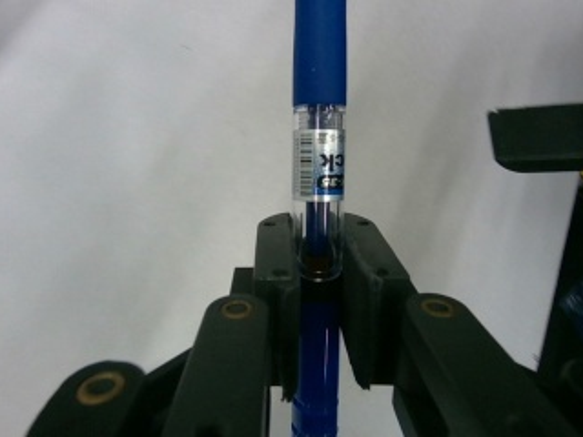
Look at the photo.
(1) How much is the distance from the point at (192, 294) to the blue pen located at (317, 110)?
Solution: 4.8 inches.
(2) dist the point at (132, 190) to the point at (132, 299)?
Solution: 1.9 inches.
(3) Quick check: how far is the point at (563, 321) from the point at (31, 330)?
Solution: 10.1 inches.
